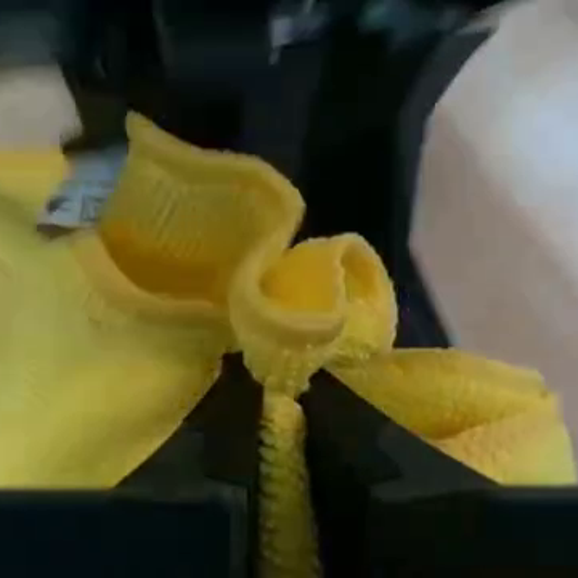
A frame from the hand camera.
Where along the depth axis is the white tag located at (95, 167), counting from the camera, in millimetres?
118 millimetres
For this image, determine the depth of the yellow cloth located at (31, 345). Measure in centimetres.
11.4 centimetres
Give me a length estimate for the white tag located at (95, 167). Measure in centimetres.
2.0 centimetres
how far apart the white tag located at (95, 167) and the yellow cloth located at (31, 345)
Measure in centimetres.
4.2 centimetres
